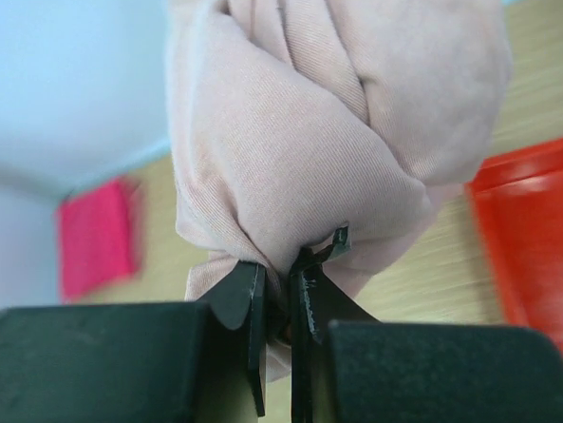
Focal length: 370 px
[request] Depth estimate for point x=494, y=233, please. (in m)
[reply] 0.497m
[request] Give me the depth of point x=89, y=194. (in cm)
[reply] 85.7cm
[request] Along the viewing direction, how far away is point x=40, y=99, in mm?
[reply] 673mm
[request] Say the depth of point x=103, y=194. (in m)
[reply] 0.833m
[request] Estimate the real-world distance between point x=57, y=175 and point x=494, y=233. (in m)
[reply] 0.937m
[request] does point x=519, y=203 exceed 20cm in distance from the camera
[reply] Yes
